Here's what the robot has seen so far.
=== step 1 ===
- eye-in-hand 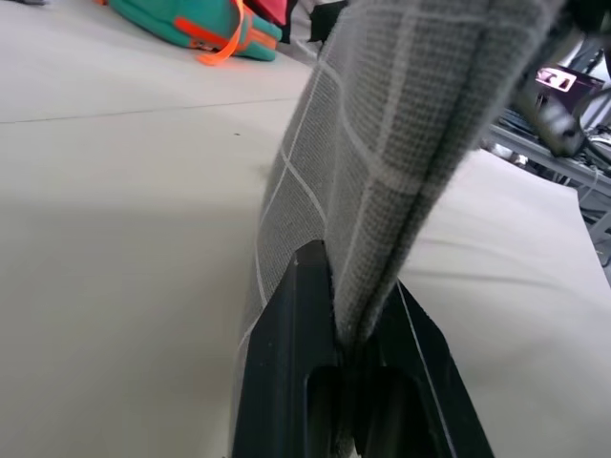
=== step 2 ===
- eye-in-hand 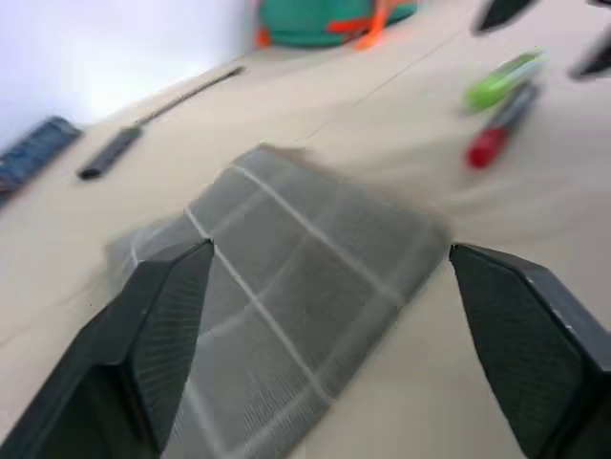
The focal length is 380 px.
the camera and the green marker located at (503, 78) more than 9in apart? yes
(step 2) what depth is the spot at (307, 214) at 9.5in, roughly.
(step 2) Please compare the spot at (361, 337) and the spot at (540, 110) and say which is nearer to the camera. The spot at (361, 337) is nearer.
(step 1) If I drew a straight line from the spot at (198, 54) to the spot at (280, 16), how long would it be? Just about 8.9in.
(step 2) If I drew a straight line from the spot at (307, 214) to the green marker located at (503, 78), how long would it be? approx 9.0in
